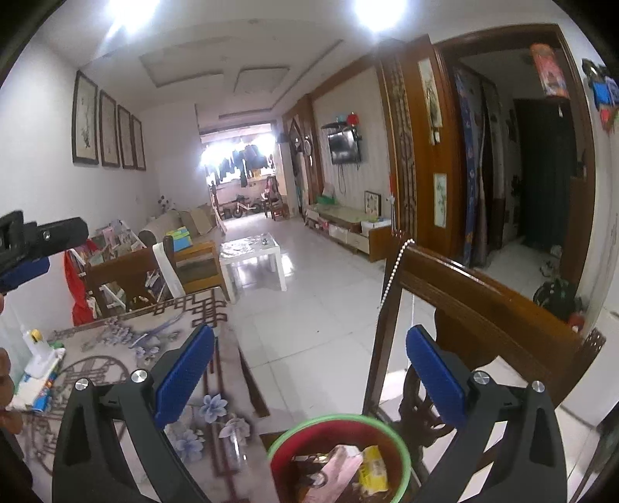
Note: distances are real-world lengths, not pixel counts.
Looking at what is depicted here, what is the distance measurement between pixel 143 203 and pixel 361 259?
2745 mm

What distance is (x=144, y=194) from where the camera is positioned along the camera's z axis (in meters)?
2.432

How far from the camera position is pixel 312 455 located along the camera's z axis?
34.7cm

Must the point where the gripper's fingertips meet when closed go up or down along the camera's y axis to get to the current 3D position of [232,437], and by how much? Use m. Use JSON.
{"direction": "down", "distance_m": 0.238}

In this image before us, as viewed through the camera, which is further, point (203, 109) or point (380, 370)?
point (203, 109)

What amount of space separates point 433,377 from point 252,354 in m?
1.566

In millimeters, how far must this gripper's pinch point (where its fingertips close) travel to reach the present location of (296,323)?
1685

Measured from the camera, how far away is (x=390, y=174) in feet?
7.385

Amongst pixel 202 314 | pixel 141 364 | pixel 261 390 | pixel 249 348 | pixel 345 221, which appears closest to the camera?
pixel 141 364

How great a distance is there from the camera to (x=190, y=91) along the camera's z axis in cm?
224.5

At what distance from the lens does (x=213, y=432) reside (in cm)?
28.6

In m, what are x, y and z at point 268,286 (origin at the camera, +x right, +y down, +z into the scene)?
(-0.415, 0.257, 2.360)

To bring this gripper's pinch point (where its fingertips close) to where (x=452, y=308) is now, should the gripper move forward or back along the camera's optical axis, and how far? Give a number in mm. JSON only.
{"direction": "forward", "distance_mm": 188}

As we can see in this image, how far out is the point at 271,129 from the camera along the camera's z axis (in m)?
5.010

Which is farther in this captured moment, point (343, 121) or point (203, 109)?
point (203, 109)

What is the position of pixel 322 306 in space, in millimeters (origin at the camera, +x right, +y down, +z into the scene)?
(97, 372, 1918)

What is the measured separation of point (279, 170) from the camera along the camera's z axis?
5070mm

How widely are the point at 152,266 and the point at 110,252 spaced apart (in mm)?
901

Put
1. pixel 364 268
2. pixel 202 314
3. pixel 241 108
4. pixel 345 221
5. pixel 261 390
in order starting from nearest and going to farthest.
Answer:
1. pixel 202 314
2. pixel 261 390
3. pixel 364 268
4. pixel 345 221
5. pixel 241 108

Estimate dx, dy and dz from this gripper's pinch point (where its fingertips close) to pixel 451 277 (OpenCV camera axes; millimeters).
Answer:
(218, -11, 192)

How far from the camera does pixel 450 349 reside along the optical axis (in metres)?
0.322

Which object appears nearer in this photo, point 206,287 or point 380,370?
point 380,370

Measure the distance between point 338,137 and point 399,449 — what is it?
3440 mm

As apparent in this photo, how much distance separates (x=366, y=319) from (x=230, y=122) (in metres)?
4.996

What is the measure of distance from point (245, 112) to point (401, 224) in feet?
12.589

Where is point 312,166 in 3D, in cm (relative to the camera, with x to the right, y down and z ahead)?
(4.1, -168.2, 403.9)

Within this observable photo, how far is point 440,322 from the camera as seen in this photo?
0.344 metres
